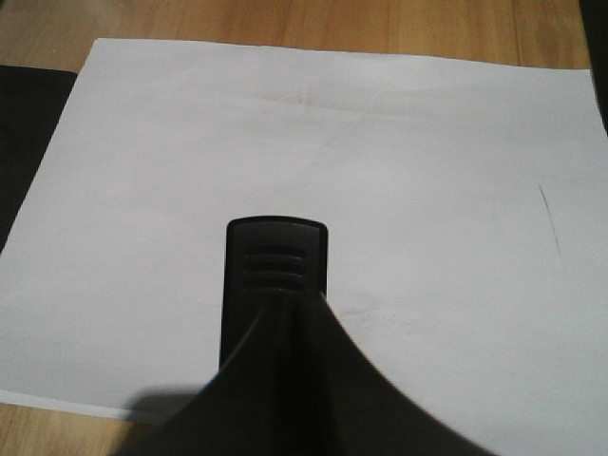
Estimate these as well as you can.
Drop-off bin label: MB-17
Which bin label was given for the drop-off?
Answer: MB-17
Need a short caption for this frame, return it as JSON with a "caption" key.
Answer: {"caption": "Black ridged object on a white sheet over a wooden surface"}
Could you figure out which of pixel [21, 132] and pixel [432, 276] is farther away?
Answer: Pixel [21, 132].
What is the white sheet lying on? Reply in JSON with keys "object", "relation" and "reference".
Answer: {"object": "white sheet", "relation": "on", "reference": "wooden surface"}
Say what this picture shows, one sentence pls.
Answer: A wrist-camera view of a white sheet of paper on a wooden surface, with a black ridged object over it and a dark shape in the foreground.
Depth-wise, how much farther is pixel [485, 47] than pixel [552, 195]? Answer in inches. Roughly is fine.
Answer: 2 inches.
